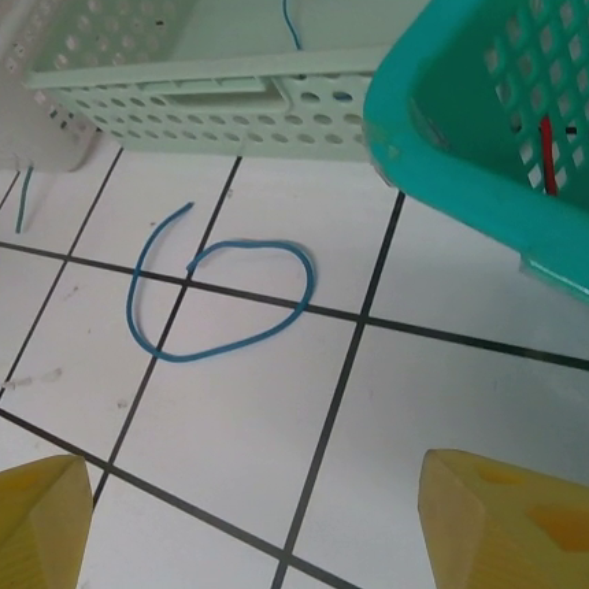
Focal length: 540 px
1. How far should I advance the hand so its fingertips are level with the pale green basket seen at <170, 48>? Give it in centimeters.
34.1 centimeters
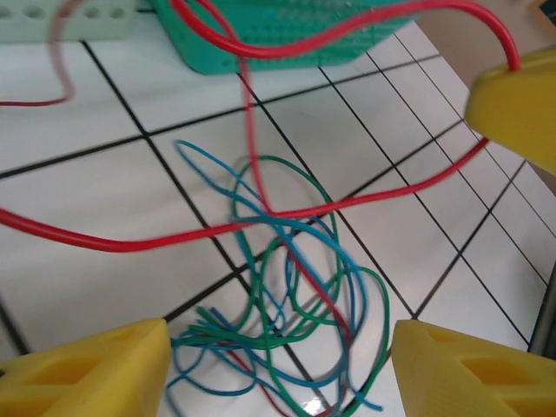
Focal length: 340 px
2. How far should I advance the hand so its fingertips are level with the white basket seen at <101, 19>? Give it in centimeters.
16.7 centimeters
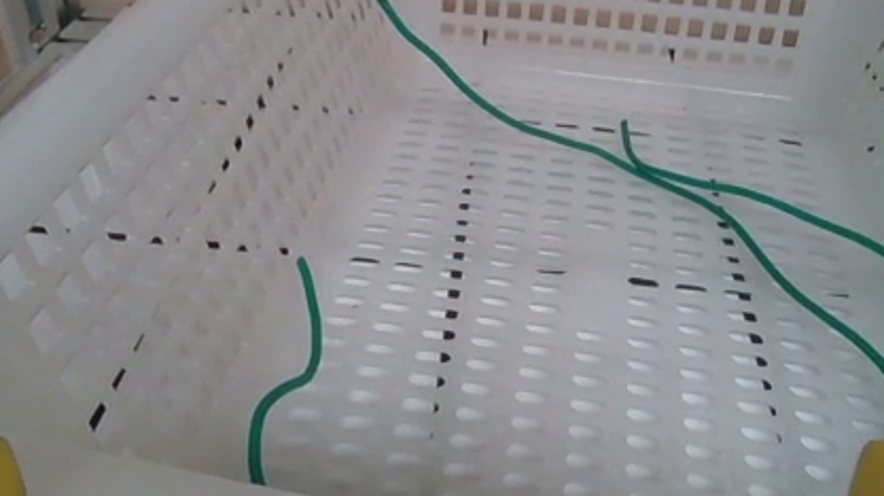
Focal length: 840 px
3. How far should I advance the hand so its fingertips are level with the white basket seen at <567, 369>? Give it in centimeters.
13.4 centimeters
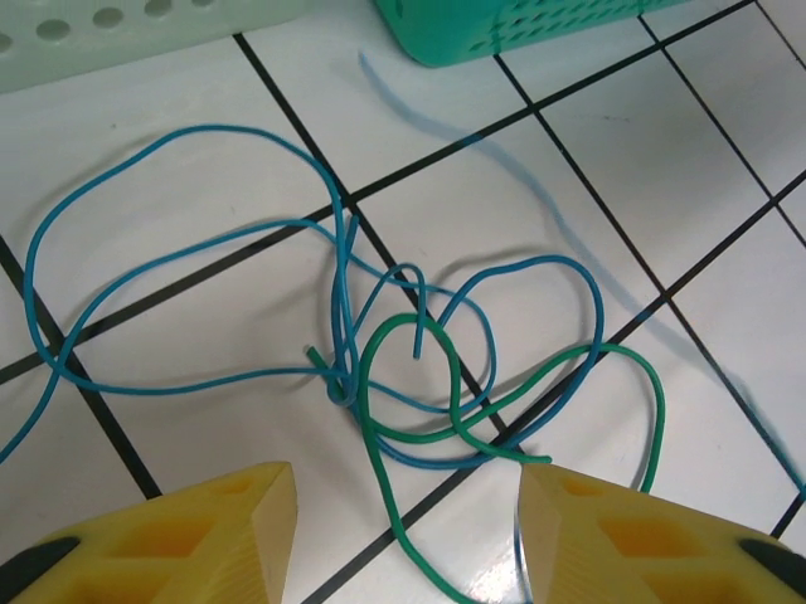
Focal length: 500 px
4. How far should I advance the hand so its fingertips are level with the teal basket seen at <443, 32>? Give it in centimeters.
13.7 centimeters
